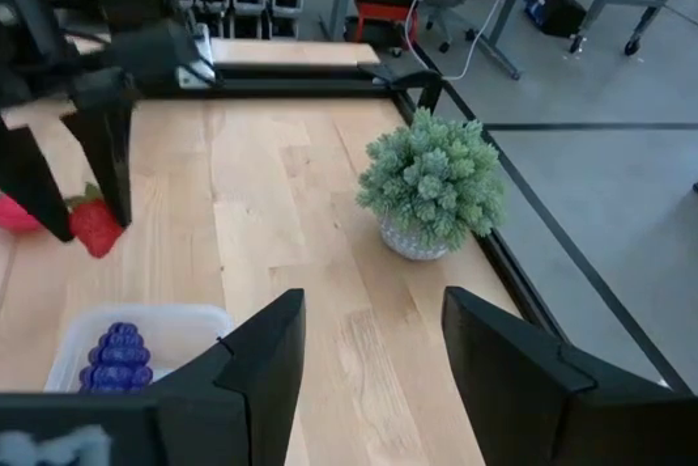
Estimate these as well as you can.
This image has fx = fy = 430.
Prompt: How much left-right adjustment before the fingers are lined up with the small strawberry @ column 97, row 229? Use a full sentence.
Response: The TCP must translate sideways to align with the small strawberry @ column 97, row 229, by 149 mm left.

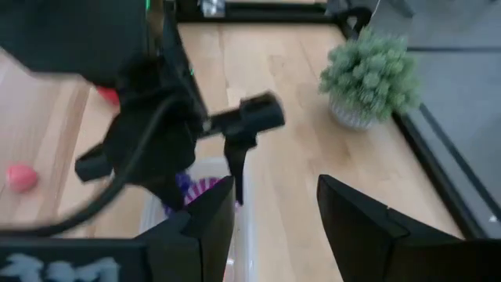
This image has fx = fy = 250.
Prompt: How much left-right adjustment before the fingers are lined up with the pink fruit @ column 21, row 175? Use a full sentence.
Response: The TCP must translate sideways to align with the pink fruit @ column 21, row 175, by 298 mm left.

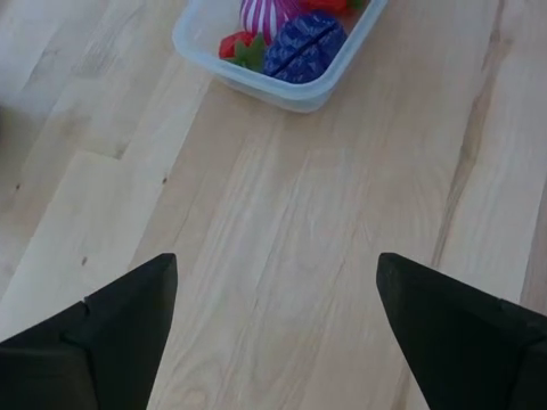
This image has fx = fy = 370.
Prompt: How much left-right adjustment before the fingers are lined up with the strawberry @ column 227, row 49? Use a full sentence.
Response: The TCP must translate sideways to align with the strawberry @ column 227, row 49, by 25 mm left.

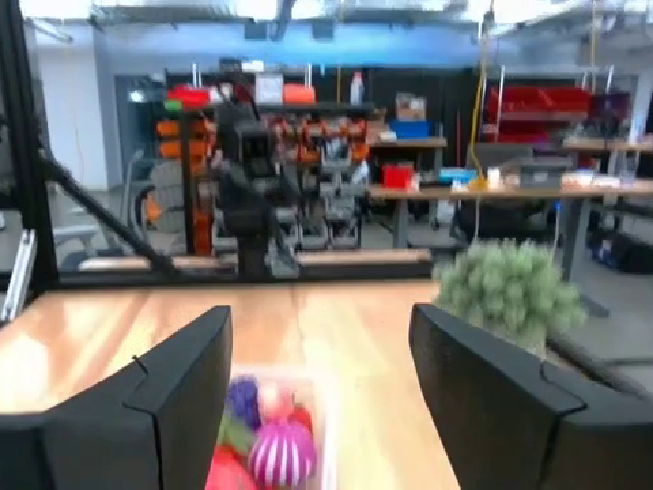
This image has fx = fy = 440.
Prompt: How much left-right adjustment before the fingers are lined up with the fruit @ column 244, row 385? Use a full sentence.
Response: The TCP must translate sideways to align with the fruit @ column 244, row 385, by 41 mm left.

